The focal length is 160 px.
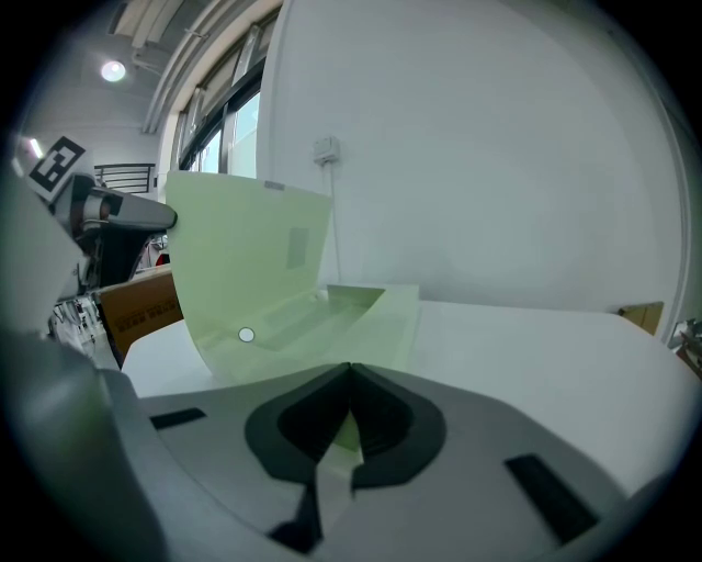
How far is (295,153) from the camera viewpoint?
53.6 centimetres

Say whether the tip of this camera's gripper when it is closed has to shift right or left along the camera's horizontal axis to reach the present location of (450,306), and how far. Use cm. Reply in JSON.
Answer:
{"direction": "right", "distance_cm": 23.8}

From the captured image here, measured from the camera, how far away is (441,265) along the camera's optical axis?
1.436 ft

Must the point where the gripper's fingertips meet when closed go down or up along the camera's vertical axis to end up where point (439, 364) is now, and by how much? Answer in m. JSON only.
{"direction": "down", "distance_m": 0.066}

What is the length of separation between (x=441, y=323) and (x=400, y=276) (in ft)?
0.715

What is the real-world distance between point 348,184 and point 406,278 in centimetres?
35.2

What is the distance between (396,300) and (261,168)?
785mm

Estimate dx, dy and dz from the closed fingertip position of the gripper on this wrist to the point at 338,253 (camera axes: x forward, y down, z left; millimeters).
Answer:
(461, -149, 47)

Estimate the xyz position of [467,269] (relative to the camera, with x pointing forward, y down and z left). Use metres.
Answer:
(0.409, -0.031, -0.318)

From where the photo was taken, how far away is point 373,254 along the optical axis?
1.691 ft

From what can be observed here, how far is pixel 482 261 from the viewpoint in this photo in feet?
1.273

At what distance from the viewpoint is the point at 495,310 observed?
306mm

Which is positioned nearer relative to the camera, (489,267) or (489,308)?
(489,308)

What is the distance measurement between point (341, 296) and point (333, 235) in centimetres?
27.0

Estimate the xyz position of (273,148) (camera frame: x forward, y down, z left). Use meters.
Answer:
(0.566, -0.574, 0.349)

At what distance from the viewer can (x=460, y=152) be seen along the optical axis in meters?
0.339

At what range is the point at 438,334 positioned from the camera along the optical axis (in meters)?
0.271

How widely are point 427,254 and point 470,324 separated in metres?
0.234

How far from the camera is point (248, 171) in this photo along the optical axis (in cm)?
109.5

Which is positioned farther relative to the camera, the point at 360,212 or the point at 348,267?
the point at 348,267

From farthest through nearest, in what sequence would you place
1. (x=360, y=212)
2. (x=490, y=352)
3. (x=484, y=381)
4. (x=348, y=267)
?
(x=348, y=267) → (x=360, y=212) → (x=490, y=352) → (x=484, y=381)

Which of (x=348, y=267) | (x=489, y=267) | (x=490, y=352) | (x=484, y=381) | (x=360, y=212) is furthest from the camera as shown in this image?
(x=348, y=267)

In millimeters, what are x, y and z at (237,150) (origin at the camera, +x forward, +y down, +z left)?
(1111, -1204, 1080)

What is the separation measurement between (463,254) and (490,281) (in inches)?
4.45

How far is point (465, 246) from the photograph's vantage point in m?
0.398

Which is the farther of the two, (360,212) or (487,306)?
(360,212)

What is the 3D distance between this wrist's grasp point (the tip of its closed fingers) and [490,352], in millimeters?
239
